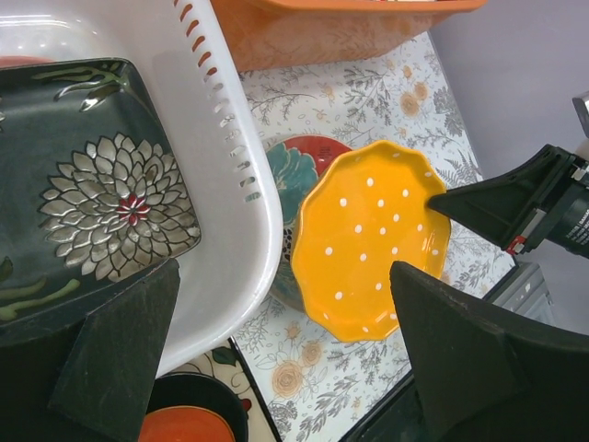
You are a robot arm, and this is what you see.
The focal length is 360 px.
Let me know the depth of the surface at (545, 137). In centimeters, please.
58.3 cm
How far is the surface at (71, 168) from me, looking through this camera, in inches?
12.4 in
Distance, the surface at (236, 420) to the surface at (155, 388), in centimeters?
8.6 cm
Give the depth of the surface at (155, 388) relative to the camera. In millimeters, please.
305 mm
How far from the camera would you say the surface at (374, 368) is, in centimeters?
47.9 cm
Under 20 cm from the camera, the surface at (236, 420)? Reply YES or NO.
NO
